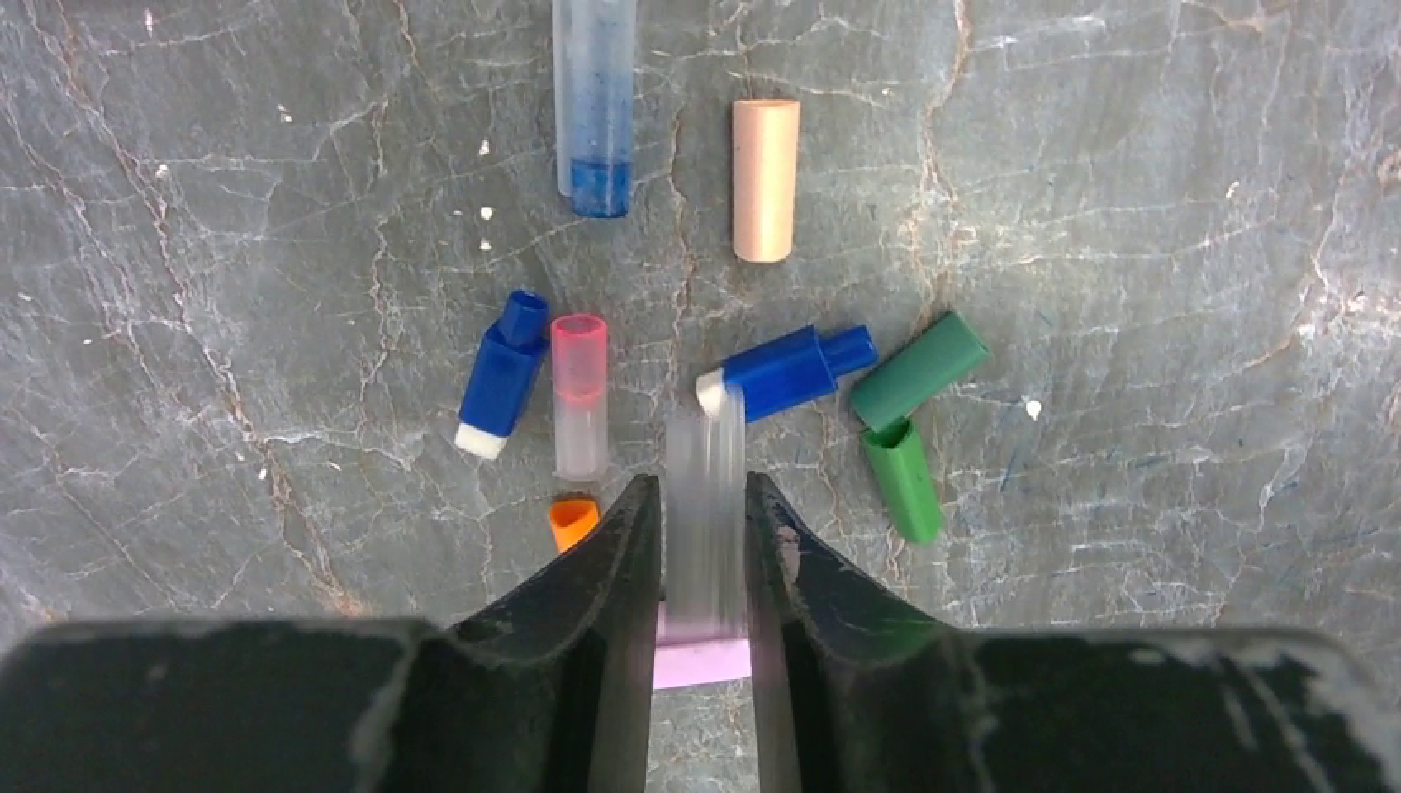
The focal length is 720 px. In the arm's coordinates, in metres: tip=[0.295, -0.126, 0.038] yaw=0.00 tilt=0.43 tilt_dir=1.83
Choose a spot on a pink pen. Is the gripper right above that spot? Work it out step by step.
Pink pen: pixel (580, 329)
Where the gripper would land: (714, 431)
Error right in the picture ≈ -0.029 m
Error up in the picture ≈ 0.026 m
Picture right, in the arm's axes = (cos(yaw), sin(yaw)) = (cos(0.00), sin(0.00)) = (1.000, 0.000)
Picture up, in the arm's axes = (-sin(yaw), cos(yaw)) = (0.000, 1.000)
Move = error right × picture right + error up × picture up = -0.029 × (1.000, 0.000) + 0.026 × (0.000, 1.000) = (-0.029, 0.026) m
New position = tip + move = (0.295, -0.126) + (-0.029, 0.026) = (0.266, -0.100) m
Length of the move = √((-0.029)² + 0.026²) = 0.039 m
Lined up (within 0.02 m)? 0.039 ≥ 0.02, so no
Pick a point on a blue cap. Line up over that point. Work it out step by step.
Blue cap: pixel (785, 372)
Where the gripper would land: (714, 431)
Error right in the picture ≈ 0.016 m
Error up in the picture ≈ 0.019 m
Picture right, in the arm's axes = (cos(yaw), sin(yaw)) = (cos(0.00), sin(0.00)) = (1.000, 0.000)
Picture up, in the arm's axes = (-sin(yaw), cos(yaw)) = (0.000, 1.000)
Move = error right × picture right + error up × picture up = 0.016 × (1.000, 0.000) + 0.019 × (0.000, 1.000) = (0.016, 0.019) m
New position = tip + move = (0.295, -0.126) + (0.016, 0.019) = (0.311, -0.107) m
Length of the move = √(0.016² + 0.019²) = 0.025 m
Lined up to begin with (within 0.02 m)? 0.025 ≥ 0.02, so no
